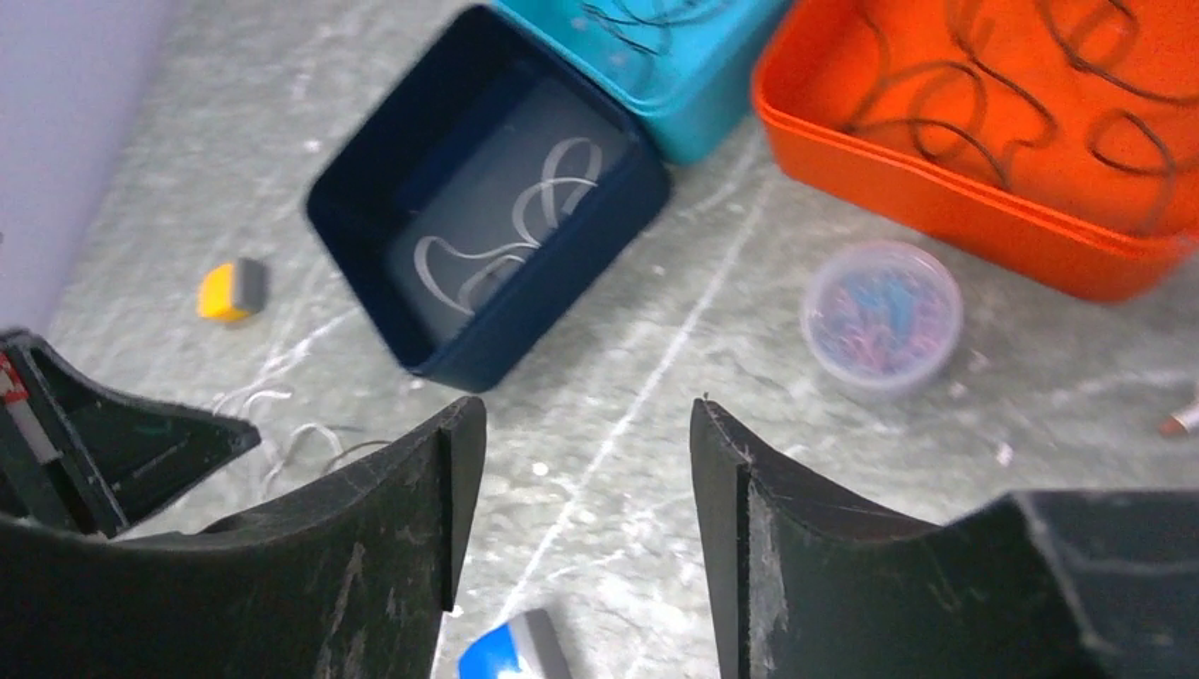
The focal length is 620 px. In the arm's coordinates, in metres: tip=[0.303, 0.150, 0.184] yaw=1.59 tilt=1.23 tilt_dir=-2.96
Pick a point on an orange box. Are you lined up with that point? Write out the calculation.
Orange box: pixel (1088, 225)
Going straight down, the gripper lands at: (749, 478)
Offset right in the picture ≈ 0.141 m
Offset up in the picture ≈ 0.078 m
Picture right, in the arm's axes = (cos(yaw), sin(yaw)) = (cos(1.59), sin(1.59)) = (-0.019, 1.000)
Picture up, in the arm's axes = (-sin(yaw), cos(yaw)) = (-1.000, -0.019)
Move = offset right · picture right + offset up · picture up = 0.141 · (-0.019, 1.000) + 0.078 · (-1.000, -0.019) = (-0.081, 0.140) m
Target = tip + move = (0.303, 0.150) + (-0.081, 0.140) = (0.222, 0.290) m
Length of the move = √((-0.081)² + 0.140²) = 0.162 m
Lined up (within 0.02 m)? 0.162 ≥ 0.02, so no
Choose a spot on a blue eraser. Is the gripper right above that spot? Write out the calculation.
Blue eraser: pixel (518, 650)
Going straight down, the gripper lands at: (749, 478)
Offset right in the picture ≈ -0.117 m
Offset up in the picture ≈ -0.081 m
Picture right, in the arm's axes = (cos(yaw), sin(yaw)) = (cos(1.59), sin(1.59)) = (-0.019, 1.000)
Picture up, in the arm's axes = (-sin(yaw), cos(yaw)) = (-1.000, -0.019)
Move = offset right · picture right + offset up · picture up = -0.117 · (-0.019, 1.000) + (-0.081) · (-1.000, -0.019) = (0.083, -0.115) m
Target = tip + move = (0.303, 0.150) + (0.083, -0.115) = (0.386, 0.035) m
Length of the move = √(0.083² + (-0.115)²) = 0.142 m
Lined up (within 0.02 m)? 0.142 ≥ 0.02, so no
